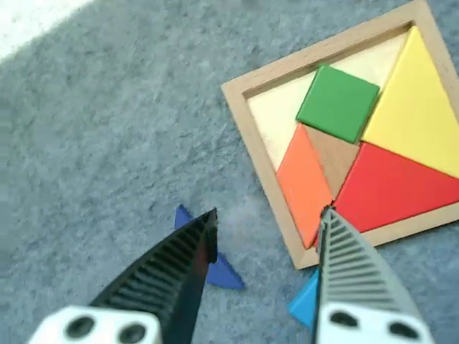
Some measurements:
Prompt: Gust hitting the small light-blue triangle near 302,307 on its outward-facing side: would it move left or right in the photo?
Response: left

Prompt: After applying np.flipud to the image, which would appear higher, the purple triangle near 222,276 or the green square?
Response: the purple triangle

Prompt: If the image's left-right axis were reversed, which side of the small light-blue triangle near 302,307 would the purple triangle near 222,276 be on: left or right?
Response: right

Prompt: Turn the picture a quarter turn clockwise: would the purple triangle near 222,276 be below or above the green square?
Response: above

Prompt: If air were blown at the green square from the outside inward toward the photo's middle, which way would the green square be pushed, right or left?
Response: left

